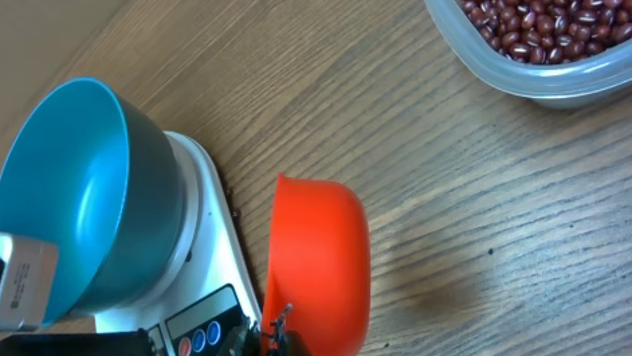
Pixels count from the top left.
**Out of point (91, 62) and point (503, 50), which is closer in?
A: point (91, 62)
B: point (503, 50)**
B

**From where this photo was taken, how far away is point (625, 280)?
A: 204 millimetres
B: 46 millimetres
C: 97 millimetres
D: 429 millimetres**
A

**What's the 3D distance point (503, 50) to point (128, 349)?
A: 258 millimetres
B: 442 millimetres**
A

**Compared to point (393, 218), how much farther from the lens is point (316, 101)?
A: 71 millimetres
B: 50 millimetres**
B

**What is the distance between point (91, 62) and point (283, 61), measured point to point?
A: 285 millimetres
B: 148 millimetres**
A

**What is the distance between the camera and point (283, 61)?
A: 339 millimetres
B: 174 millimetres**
A

